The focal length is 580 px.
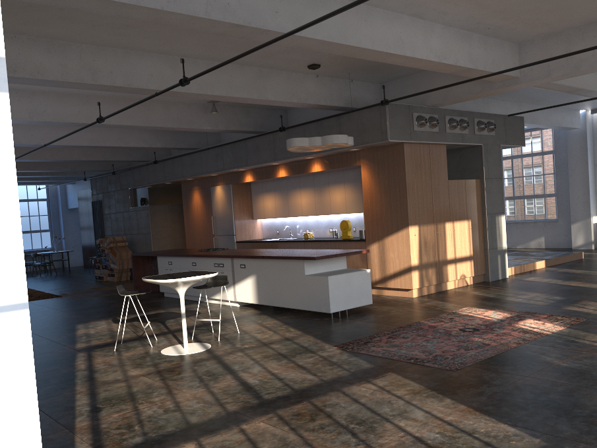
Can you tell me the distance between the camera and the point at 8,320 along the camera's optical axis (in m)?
1.71

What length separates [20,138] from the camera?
12615mm

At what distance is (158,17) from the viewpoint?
5.39 meters

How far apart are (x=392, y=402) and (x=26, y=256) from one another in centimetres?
2115

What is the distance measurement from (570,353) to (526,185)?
44.0 feet

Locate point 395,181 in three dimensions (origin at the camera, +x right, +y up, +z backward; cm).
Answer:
(171, 74, -1023)

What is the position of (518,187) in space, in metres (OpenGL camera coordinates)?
(7.05, 1.16, -18.40)

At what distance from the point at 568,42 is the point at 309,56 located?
12.3 ft

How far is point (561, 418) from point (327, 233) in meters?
8.99

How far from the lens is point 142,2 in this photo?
16.7ft

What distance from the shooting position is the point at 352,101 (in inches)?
419

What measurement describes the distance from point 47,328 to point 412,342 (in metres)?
6.31

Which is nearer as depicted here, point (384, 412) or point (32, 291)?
point (384, 412)

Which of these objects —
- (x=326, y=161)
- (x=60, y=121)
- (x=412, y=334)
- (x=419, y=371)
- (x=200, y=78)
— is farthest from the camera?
(x=326, y=161)

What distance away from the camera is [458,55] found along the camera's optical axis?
790cm

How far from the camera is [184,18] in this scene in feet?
17.9

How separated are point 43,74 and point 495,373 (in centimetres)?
624

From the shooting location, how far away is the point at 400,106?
9845 millimetres

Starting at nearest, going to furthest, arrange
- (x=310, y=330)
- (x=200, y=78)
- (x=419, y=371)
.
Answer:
(x=419, y=371)
(x=310, y=330)
(x=200, y=78)

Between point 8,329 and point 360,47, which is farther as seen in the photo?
point 360,47

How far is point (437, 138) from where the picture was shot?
34.3 ft

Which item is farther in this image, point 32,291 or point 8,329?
point 32,291

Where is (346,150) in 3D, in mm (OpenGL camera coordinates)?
(884, 1354, -10723)
